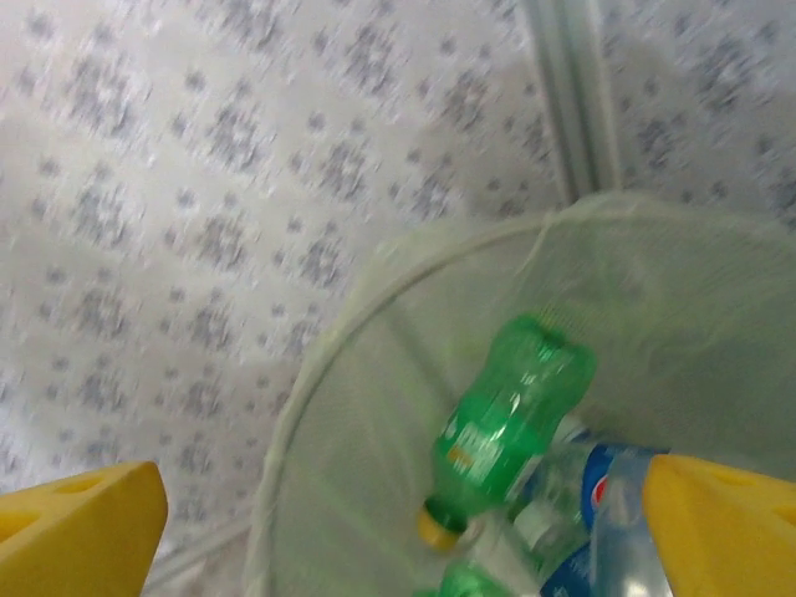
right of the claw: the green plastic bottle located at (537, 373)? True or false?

True

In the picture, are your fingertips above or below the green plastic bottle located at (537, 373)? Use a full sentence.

In the picture, the fingertips are below the green plastic bottle located at (537, 373).

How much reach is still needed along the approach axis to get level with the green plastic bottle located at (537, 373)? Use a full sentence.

Counting only the direction the gripper points, the green plastic bottle located at (537, 373) is ahead of the jaw tips by 16.8 cm.

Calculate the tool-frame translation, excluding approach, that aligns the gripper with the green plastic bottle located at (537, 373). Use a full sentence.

Aligning the claw with the green plastic bottle located at (537, 373) in the gripper frame takes 8.0 cm to the right and 8.8 cm down.

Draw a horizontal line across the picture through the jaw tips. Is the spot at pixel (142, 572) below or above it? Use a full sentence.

In the picture, the spot at pixel (142, 572) is below the jaw tips.

